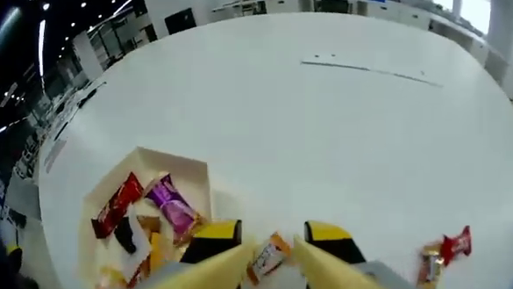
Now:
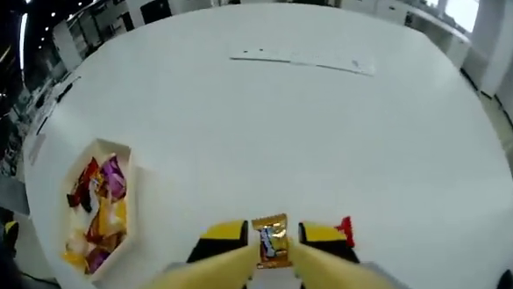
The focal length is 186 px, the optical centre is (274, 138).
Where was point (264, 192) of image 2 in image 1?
[395, 209]
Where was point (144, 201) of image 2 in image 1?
hidden
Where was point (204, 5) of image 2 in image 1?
[229, 16]
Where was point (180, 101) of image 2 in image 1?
[254, 105]
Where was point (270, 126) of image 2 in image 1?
[379, 136]
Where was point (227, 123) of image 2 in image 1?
[330, 132]
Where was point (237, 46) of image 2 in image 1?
[300, 50]
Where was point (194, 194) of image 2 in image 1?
hidden
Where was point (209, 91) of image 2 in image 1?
[290, 95]
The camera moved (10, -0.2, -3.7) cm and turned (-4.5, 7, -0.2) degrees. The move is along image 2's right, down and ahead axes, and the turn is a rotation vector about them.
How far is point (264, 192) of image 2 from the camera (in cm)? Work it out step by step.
Match in image 1: (395, 209)
Lens distortion: too large to triangulate
Depth by eye ≈ 18.2 cm
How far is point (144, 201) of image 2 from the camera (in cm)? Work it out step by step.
Match in image 1: hidden, so can't triangulate
Depth by eye ≈ 17.3 cm
